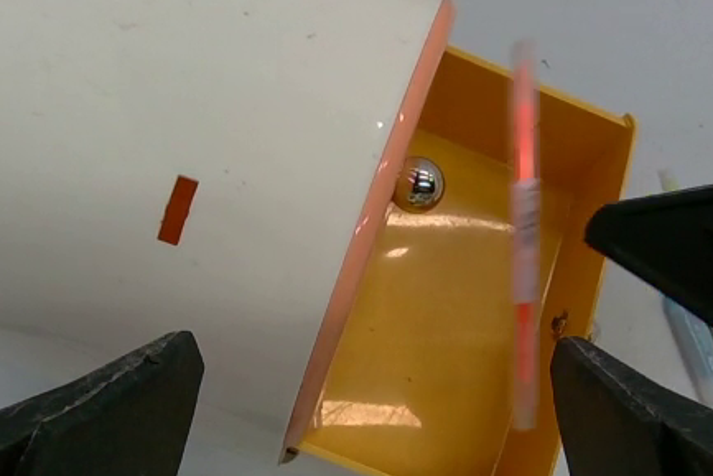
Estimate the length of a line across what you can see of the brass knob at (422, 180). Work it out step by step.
Actual size ~ 2.1 cm
Edge pixels: (411, 211), (430, 162)
Size in pixels = sqrt((430 - 411)**2 + (211 - 162)**2) = 53 px
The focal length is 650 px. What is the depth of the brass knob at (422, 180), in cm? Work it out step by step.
Distance from the camera = focal length * actual size / size in pixels = 650 * 2.1 / 53 = 25.8 cm
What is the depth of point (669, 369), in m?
0.488
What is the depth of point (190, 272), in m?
0.210
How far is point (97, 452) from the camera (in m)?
0.103
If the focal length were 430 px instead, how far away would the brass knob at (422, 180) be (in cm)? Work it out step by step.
Distance from the camera = focal length * actual size / size in pixels = 430 * 2.1 / 53 = 17.0 cm
